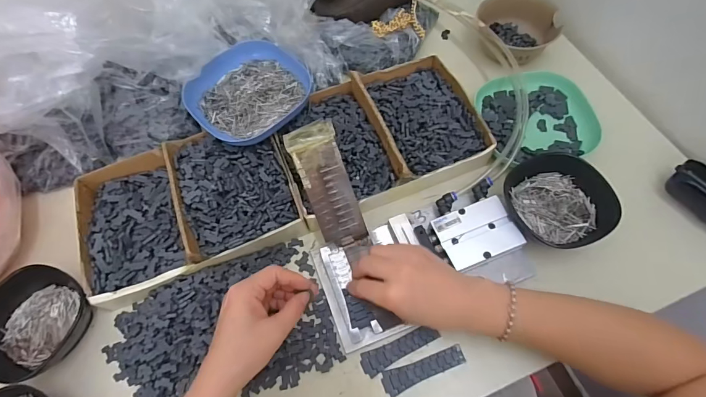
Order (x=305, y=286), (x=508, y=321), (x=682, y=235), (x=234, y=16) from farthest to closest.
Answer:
(x=234, y=16), (x=682, y=235), (x=305, y=286), (x=508, y=321)

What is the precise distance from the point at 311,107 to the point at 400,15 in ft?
0.648

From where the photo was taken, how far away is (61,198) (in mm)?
495

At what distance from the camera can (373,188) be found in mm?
441

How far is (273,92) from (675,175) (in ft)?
1.597

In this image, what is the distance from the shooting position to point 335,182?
0.412 metres

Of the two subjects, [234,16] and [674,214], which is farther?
[234,16]

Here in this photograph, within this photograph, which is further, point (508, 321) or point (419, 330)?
point (419, 330)

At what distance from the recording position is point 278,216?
0.431m

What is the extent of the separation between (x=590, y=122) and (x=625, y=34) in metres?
0.166

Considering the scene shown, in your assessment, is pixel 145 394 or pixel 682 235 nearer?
pixel 145 394

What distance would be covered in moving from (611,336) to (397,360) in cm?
19.2

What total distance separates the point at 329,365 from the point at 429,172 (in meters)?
0.237

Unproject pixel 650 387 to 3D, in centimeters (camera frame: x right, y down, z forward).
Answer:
(23.6, 15.0, 29.9)

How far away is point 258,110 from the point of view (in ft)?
1.554

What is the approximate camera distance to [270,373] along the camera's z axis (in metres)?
0.382

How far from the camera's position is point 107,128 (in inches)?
19.08

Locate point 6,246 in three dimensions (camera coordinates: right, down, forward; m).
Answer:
(-0.377, 0.052, 0.410)

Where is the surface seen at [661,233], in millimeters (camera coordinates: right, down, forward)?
(369, 42, 450)

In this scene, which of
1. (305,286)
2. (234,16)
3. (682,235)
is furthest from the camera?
(234,16)

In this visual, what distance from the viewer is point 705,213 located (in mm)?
426

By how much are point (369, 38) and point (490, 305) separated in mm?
396

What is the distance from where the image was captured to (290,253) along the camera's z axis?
1.445 ft
